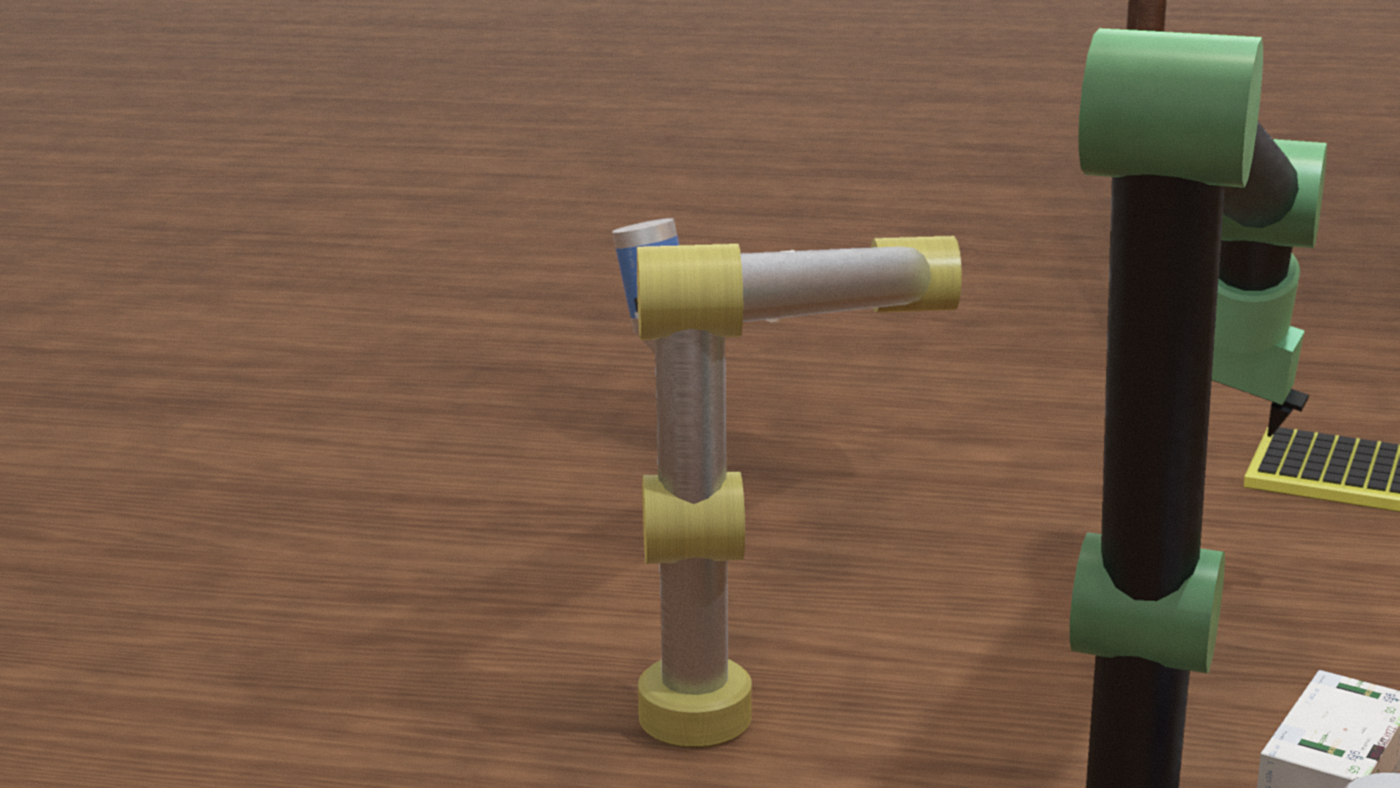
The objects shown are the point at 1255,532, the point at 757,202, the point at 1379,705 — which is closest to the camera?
the point at 1379,705

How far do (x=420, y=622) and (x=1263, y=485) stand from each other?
2.523ft

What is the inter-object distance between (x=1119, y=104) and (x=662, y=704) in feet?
1.940

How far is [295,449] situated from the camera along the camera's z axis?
1850 millimetres

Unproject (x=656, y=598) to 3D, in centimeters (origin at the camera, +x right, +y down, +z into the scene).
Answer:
(-3.5, 16.6, 155.1)

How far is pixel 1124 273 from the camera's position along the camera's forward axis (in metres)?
0.978

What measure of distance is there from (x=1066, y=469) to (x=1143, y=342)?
81.0 cm

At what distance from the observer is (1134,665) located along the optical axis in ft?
3.628

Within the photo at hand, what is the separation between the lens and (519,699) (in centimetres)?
140.3

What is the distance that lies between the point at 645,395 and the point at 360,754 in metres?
0.710

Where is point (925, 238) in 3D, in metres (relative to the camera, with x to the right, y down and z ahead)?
(0.186, -0.129, 1.584)

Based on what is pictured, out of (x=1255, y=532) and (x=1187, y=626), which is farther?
(x=1255, y=532)

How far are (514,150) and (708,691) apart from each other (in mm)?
1743

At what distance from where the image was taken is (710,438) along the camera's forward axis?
1277 millimetres

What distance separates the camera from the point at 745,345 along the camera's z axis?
6.937 ft

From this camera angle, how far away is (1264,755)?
1188 millimetres

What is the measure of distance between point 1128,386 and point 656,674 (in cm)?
48.3

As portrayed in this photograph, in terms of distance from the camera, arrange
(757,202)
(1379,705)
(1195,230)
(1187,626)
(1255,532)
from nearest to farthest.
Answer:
(1195,230), (1187,626), (1379,705), (1255,532), (757,202)

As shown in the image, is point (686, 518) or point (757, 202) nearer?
point (686, 518)

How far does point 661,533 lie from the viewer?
128.4 centimetres

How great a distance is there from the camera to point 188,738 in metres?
1.357

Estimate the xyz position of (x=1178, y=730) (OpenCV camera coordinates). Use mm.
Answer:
(282, 198, 1129)
